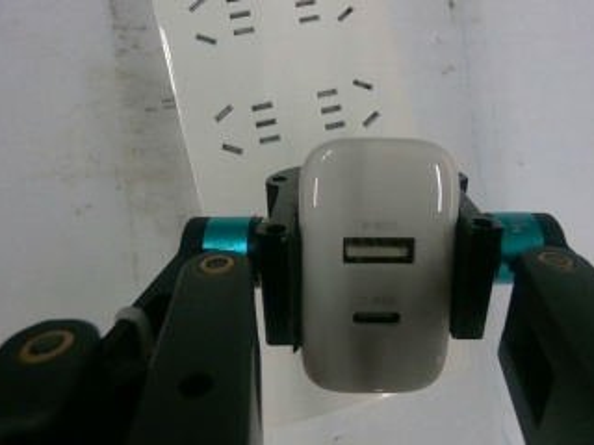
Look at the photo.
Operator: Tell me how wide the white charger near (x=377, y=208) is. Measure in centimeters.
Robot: 3.4 cm
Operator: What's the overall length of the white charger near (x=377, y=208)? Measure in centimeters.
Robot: 6.0 cm
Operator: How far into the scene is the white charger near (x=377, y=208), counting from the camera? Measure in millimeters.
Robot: 90 mm
